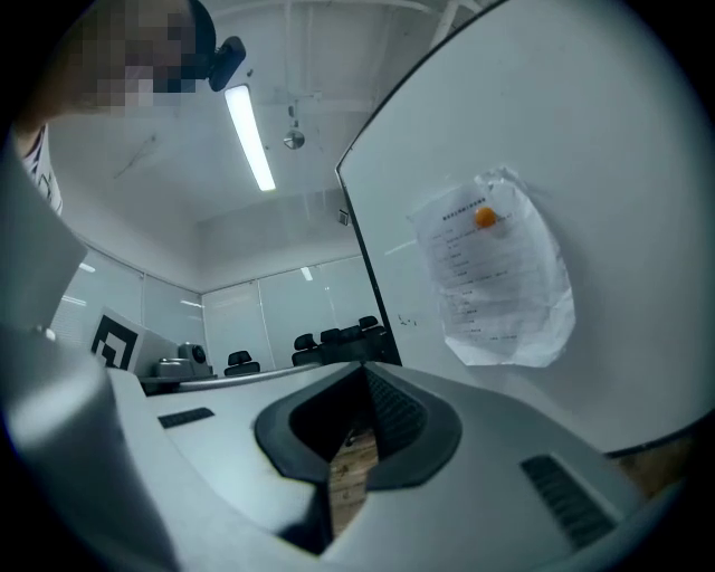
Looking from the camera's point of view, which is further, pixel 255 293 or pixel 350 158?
pixel 255 293

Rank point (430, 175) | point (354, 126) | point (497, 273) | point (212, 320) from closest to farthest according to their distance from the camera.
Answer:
1. point (497, 273)
2. point (430, 175)
3. point (354, 126)
4. point (212, 320)

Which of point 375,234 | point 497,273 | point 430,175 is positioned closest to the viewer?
point 497,273

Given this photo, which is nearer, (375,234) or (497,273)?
(497,273)

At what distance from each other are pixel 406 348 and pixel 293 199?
3296mm

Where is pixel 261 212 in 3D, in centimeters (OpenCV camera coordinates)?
(-177.2, -127.0, 270.2)

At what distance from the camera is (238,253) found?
2530 millimetres

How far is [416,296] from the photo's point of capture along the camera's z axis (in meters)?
0.327

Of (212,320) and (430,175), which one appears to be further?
(212,320)

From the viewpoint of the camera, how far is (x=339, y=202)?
122.86 inches

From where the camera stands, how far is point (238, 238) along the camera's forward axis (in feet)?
8.401

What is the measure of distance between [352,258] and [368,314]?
3.358ft

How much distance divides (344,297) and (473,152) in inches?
104.85

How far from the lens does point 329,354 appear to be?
6.332ft

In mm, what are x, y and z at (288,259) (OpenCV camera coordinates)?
(-1199, -388, 2736)

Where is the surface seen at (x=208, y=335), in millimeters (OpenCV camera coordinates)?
(-2495, 881, 2175)

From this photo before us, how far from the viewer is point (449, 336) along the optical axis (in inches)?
10.68

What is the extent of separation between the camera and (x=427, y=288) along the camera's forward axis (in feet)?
1.002

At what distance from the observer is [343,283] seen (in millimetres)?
2855

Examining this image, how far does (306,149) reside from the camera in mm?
1891

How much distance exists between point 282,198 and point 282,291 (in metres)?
1.625

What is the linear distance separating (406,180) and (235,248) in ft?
10.424

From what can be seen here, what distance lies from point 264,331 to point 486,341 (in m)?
2.814
